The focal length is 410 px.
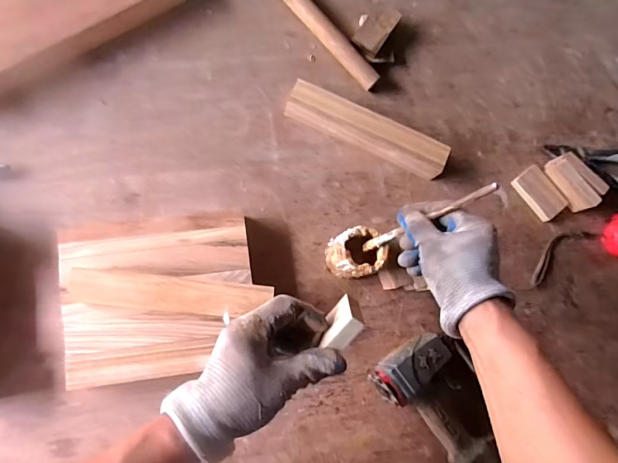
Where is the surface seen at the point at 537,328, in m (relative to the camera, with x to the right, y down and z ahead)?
(0.336, 0.146, 0.632)

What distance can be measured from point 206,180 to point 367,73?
0.986ft

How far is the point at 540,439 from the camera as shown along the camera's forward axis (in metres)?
0.34

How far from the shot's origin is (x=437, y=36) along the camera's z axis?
2.307ft

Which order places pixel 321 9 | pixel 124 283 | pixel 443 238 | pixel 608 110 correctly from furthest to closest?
pixel 608 110
pixel 321 9
pixel 124 283
pixel 443 238

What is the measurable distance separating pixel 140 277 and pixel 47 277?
169 mm

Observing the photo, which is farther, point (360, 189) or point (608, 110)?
point (608, 110)

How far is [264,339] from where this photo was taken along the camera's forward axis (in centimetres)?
35.3

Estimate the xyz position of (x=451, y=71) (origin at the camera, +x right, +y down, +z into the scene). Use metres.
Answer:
(0.231, -0.261, 0.708)

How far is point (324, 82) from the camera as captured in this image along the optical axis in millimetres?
652

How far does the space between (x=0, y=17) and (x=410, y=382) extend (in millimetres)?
756

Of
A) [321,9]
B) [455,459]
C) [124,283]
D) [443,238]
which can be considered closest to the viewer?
[443,238]

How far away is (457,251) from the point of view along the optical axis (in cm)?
41.9

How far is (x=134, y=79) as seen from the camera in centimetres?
61.6

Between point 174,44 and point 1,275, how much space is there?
1.401 feet

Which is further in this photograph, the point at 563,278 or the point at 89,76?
the point at 563,278

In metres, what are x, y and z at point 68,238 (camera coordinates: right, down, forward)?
(-0.324, 0.009, 0.522)

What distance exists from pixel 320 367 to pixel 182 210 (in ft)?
1.11

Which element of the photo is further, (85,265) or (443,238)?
(85,265)

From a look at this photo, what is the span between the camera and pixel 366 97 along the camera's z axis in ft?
2.18

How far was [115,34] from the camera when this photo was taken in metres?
0.60

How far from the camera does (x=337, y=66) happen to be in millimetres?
657

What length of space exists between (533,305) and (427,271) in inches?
12.38
